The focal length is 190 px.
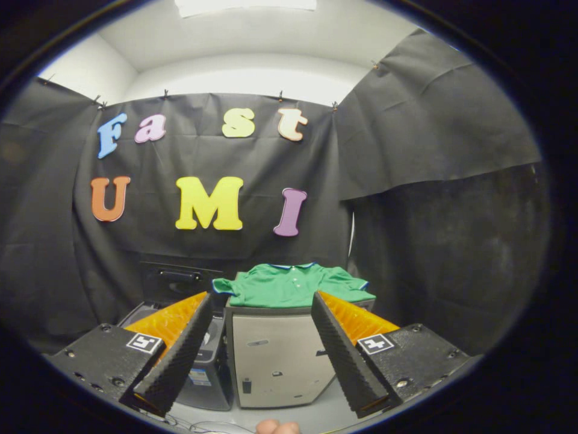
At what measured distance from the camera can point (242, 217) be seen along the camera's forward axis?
1.017 m

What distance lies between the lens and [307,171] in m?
1.108

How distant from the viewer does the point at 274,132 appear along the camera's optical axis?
3.516 feet

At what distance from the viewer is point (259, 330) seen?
382mm

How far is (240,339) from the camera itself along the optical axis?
37.2 cm

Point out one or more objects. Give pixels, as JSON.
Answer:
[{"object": "pale floor", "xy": [309, 416]}, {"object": "black cloth wall", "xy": [56, 242]}, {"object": "darker machine", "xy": [203, 361]}]

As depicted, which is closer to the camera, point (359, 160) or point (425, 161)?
point (425, 161)

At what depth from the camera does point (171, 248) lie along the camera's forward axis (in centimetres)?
91.0

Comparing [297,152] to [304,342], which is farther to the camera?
[297,152]

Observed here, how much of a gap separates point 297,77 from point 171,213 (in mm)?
1440

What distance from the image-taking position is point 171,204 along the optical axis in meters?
0.902

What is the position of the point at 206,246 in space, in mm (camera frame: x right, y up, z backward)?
(-437, -180, -964)

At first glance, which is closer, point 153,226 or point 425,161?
point 425,161

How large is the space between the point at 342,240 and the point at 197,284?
0.804m

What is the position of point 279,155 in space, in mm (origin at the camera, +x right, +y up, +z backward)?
(-50, 408, -1068)

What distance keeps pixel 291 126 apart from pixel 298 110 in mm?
186

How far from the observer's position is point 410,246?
689mm

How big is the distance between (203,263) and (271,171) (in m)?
0.696
